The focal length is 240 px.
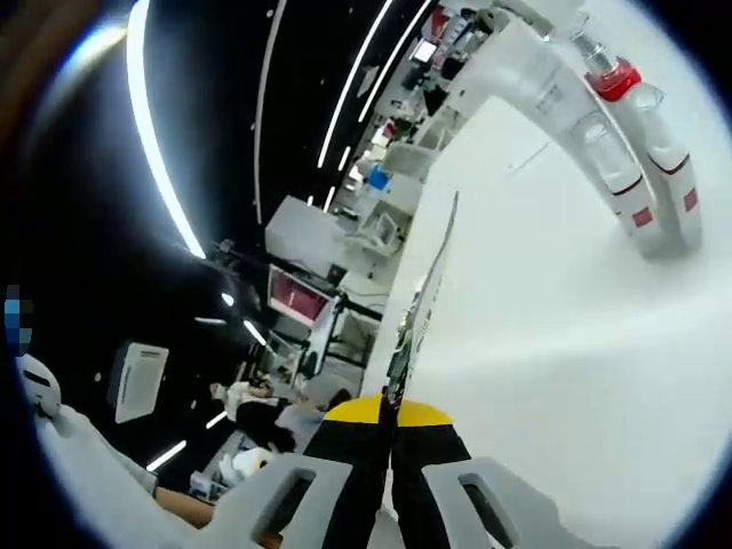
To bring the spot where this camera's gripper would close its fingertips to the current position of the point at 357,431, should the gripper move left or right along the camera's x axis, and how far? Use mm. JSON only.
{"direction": "left", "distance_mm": 20}

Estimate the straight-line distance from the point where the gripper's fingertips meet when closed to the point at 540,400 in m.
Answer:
0.139

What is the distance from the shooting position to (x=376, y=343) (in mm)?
637

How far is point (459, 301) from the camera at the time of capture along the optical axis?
364 mm

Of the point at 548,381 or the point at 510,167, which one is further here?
the point at 510,167

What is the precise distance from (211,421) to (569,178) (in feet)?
18.324

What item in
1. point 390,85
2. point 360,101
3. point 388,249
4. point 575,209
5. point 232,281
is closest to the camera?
point 575,209

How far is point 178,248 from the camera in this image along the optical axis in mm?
515

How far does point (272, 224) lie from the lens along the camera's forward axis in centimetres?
429.8

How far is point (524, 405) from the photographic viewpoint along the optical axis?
174 mm

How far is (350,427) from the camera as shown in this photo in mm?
76

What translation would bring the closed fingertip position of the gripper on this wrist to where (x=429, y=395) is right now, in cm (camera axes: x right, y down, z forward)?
(5.8, 10.2, 19.5)

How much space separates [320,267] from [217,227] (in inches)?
85.31

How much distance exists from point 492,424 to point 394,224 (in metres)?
2.766

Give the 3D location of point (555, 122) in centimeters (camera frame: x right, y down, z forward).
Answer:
(10.2, -9.6, 8.9)

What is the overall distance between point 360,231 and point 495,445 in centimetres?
305.1

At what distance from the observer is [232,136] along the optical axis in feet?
6.620

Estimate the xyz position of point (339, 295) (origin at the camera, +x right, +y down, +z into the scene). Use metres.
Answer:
(-0.136, 0.028, 0.768)

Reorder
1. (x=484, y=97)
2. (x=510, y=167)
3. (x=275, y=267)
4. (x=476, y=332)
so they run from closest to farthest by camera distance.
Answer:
(x=476, y=332) → (x=510, y=167) → (x=275, y=267) → (x=484, y=97)

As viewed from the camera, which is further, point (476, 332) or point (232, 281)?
point (232, 281)

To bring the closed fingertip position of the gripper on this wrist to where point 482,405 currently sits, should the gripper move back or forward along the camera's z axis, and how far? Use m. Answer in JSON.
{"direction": "forward", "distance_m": 0.096}

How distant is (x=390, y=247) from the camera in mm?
2954

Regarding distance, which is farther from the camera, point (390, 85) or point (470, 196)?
point (390, 85)

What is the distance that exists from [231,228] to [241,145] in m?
1.372

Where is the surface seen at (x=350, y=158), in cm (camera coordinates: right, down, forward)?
(-70.9, -293.7, 494.1)

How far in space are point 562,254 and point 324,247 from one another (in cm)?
443.7

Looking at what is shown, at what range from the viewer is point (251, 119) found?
2.094 m
